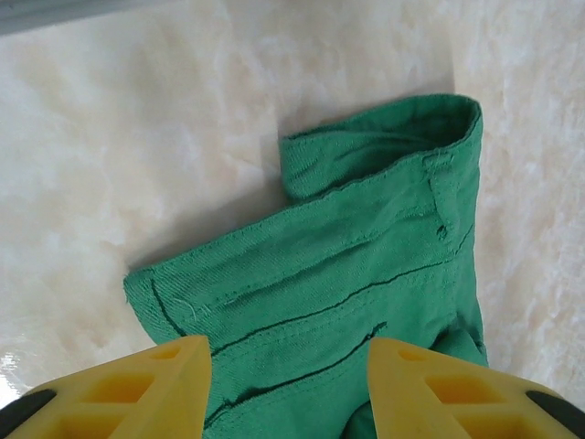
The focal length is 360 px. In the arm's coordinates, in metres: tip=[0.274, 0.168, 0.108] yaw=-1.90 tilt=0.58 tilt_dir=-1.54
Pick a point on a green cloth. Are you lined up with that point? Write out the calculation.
Green cloth: at (366, 256)
Where the gripper would land: (196, 259)
Gap right in the picture ≈ 0.088 m
Gap up in the picture ≈ -0.011 m
Picture right, in the arm's axes = (cos(yaw), sin(yaw)) = (cos(-1.90), sin(-1.90)) = (-0.323, -0.946)
Picture up, in the arm's axes = (-sin(yaw), cos(yaw)) = (0.946, -0.323)
Move = gap right · picture right + gap up · picture up = 0.088 · (-0.323, -0.946) + (-0.011) · (0.946, -0.323) = (-0.039, -0.080) m
Target = tip + move = (0.274, 0.168) + (-0.039, -0.080) = (0.235, 0.088) m
Length of the move = √((-0.039)² + (-0.080)²) = 0.089 m
Lined up (within 0.02 m)? 0.089 ≥ 0.02, so no
